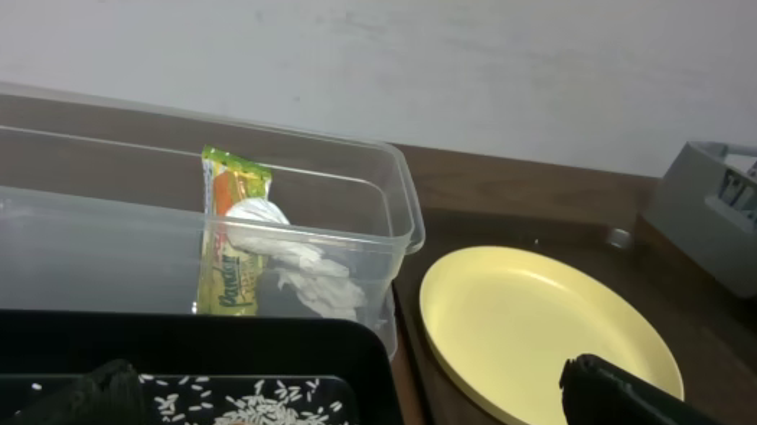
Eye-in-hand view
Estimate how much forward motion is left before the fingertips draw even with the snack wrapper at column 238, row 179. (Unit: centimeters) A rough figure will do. 25 centimeters along the approach axis.
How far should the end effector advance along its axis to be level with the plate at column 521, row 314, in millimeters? I'd say 226 millimeters.
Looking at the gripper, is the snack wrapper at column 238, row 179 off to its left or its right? Left.
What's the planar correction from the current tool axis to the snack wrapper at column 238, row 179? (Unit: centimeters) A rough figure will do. It's 8 centimeters to the left and 5 centimeters down.
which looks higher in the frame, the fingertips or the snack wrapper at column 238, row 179 The snack wrapper at column 238, row 179 is higher in the frame.
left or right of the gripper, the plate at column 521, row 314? Easy: right.
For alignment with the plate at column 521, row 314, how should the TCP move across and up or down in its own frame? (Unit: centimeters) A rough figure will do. The alignment correction needed for the plate at column 521, row 314 in the end effector's frame is 14 centimeters to the right and 16 centimeters down.
